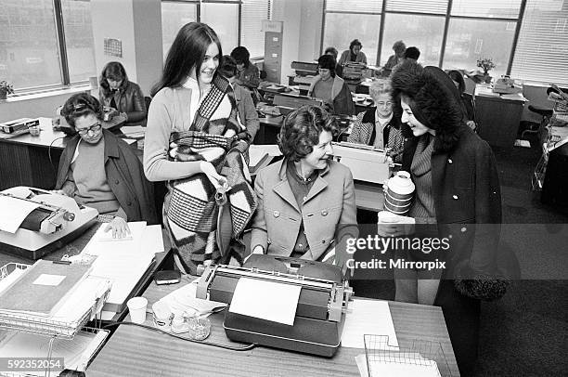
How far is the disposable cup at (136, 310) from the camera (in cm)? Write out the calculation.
Edges: (137, 296), (137, 324)
Physical size ≈ 9.0 cm
Size in pixels = 324 - 296 = 28 px
Focal length ≈ 470 px
Depth = focal length × physical size / size in pixels = 470 × 9.0 / 28 = 151.1 cm
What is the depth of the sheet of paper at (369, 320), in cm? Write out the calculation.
Edges: (341, 338), (397, 338)
Physical size ≈ 18.9 cm
Size in pixels = 397 - 341 = 56 px
Depth = focal length × physical size / size in pixels = 470 × 18.9 / 56 = 158.6 cm
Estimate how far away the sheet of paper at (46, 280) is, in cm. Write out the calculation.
Edges: (32, 283), (65, 276)
Physical size ≈ 10.5 cm
Size in pixels = √((65 - 32)² + (283 - 276)²) = 34 px
Depth = focal length × physical size / size in pixels = 470 × 10.5 / 34 = 145.1 cm
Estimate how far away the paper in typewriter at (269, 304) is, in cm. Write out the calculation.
Edges: (233, 292), (297, 306)
Physical size ≈ 19.2 cm
Size in pixels = √((297 - 233)² + (306 - 292)²) = 66 px
Depth = focal length × physical size / size in pixels = 470 × 19.2 / 66 = 136.7 cm
